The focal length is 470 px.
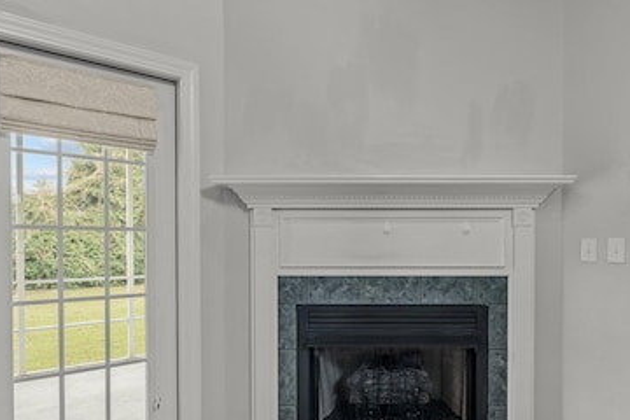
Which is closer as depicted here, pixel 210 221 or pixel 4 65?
pixel 4 65

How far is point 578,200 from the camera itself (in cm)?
225

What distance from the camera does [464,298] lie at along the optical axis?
2357mm

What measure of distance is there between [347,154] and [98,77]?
3.81 ft

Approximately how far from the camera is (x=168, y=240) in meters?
2.48

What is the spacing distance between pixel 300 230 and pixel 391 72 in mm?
957

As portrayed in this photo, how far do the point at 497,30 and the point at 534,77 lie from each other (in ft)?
1.04

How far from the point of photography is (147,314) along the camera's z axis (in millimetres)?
2418

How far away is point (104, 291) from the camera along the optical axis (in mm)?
2340

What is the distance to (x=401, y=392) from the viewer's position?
254 cm

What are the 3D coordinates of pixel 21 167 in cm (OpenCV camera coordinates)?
(-117, -16, 220)

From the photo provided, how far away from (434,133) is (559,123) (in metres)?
0.67

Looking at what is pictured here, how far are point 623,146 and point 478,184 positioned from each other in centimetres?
74

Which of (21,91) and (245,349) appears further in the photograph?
(245,349)

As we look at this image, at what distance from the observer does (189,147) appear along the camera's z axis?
251cm

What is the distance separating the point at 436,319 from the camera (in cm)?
237

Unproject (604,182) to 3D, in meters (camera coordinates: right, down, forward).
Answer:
(1.46, -0.14, 2.16)

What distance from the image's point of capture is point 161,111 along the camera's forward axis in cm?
251

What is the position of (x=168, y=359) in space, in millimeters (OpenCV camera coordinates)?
(-697, 755, 2443)

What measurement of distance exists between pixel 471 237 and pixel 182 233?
4.78 feet
